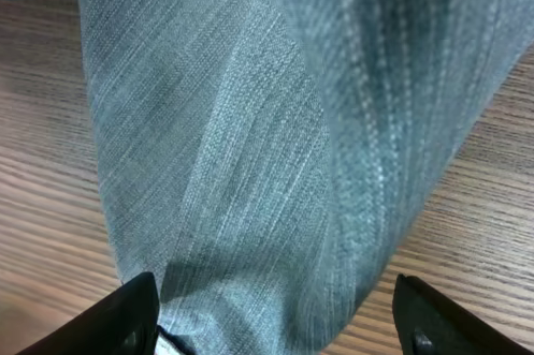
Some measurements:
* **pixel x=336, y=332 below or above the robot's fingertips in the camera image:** below
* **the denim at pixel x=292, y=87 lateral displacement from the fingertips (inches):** right 0.1
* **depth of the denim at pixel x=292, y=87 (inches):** 4.1
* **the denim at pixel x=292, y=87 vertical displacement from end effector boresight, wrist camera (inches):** up 1.9
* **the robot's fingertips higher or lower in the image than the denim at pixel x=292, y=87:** lower
